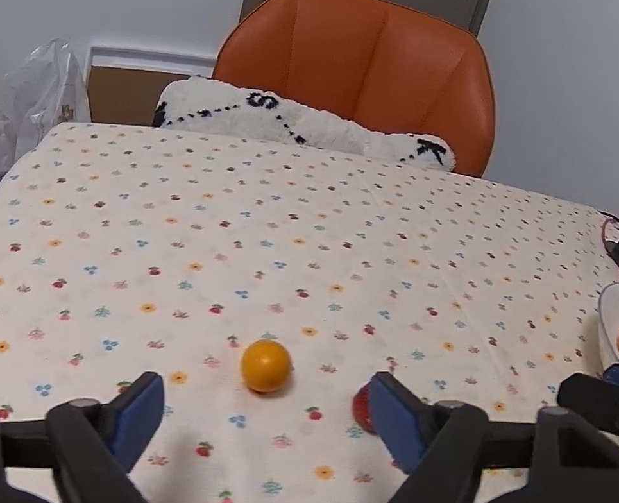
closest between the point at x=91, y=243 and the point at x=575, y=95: the point at x=91, y=243
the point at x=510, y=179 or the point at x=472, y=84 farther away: the point at x=510, y=179
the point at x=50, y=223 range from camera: 27.4cm
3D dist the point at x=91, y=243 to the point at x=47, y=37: 148.5cm
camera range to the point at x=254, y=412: 20.8cm
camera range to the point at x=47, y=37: 132.8cm
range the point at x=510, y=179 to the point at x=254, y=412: 147.8cm
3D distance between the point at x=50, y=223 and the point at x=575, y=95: 139.7cm
